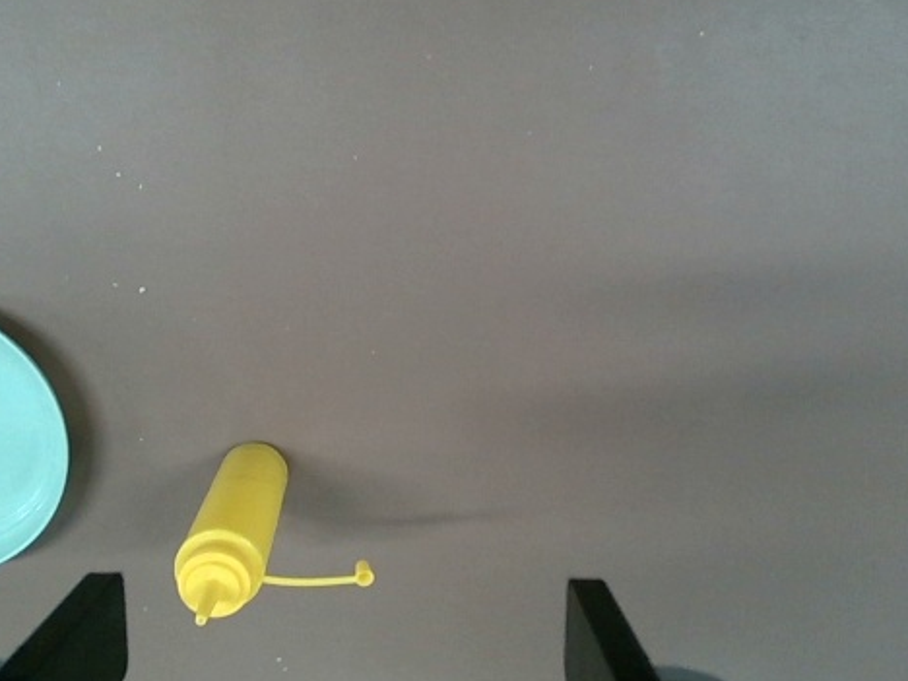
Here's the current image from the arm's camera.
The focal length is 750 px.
claw tip to the yellow squeeze bottle at (224, 557) distance: 250 mm.
